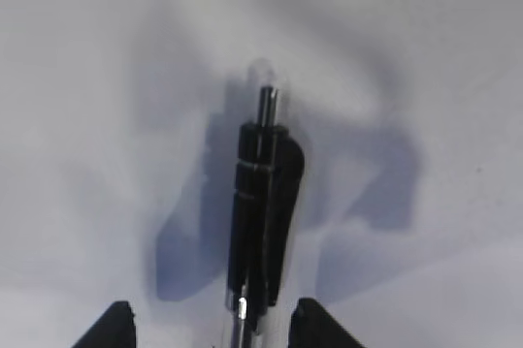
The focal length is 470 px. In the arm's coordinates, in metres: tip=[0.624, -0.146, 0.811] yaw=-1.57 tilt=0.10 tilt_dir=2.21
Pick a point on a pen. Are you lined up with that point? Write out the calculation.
Pen: pixel (253, 292)
Where the gripper would land: (212, 283)
Gap right in the image ≈ 0.011 m
Gap up in the image ≈ 0.004 m
Image right, in the arm's axes = (cos(yaw), sin(yaw)) = (cos(-1.57), sin(-1.57)) = (0.001, -1.000)
Image up, in the arm's axes = (-sin(yaw), cos(yaw)) = (1.000, 0.001)
Move = gap right × image right + gap up × image up = 0.011 × (0.001, -1.000) + 0.004 × (1.000, 0.001) = (0.004, -0.011) m
Goal = tip + move = (0.624, -0.146) + (0.004, -0.011) = (0.628, -0.157) m
Length of the move = √(0.004² + (-0.011)²) = 0.012 m
Lined up (within 0.02 m)? 0.012 < 0.02, so yes
